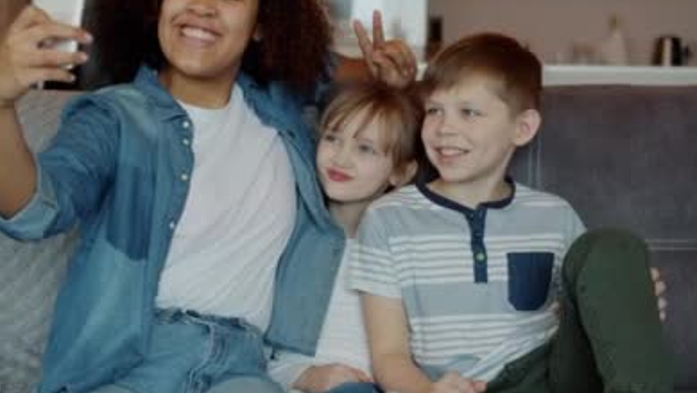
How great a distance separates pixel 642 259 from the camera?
4.63 ft

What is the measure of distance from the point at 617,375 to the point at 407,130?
1.86 ft

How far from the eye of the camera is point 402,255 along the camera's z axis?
1588mm

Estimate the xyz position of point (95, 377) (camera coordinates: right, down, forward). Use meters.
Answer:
(-0.34, 0.24, 1.39)

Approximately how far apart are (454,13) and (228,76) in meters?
3.23

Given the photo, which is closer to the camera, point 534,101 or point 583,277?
point 583,277

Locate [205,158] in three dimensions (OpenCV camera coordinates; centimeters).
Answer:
(-22, -6, 159)

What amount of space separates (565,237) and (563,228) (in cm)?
1

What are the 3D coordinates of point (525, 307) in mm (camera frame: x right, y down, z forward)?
(262, 164, 1589)

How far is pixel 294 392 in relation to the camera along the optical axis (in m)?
1.58

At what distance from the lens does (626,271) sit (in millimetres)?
1393

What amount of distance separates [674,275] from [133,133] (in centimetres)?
90

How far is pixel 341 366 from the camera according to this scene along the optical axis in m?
1.57

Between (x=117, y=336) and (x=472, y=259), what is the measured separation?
0.53m

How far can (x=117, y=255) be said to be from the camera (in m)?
1.43

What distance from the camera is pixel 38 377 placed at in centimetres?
162

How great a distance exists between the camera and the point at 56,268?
1648 millimetres

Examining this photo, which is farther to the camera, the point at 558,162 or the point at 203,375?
the point at 558,162

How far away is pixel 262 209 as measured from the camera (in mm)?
1616

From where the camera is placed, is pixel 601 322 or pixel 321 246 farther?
pixel 321 246
